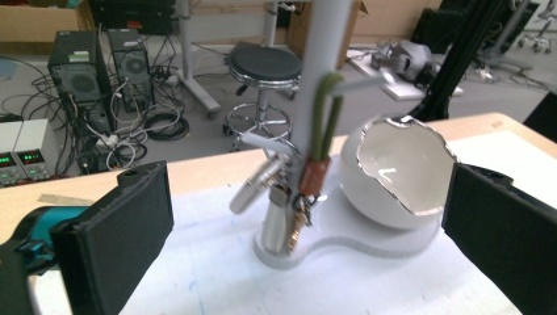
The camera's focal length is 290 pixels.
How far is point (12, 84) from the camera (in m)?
1.603
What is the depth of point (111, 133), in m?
1.343
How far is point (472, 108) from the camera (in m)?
2.189
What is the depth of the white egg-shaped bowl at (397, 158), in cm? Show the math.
True span: about 12.8 cm
Edge pixels: (381, 223), (409, 116)
Apparent span = sqrt((409 - 381)^2 + (223 - 116)^2) = 111 px
Depth = focal length * true span / apparent span = 290 * 12.8 / 111 = 33.4 cm
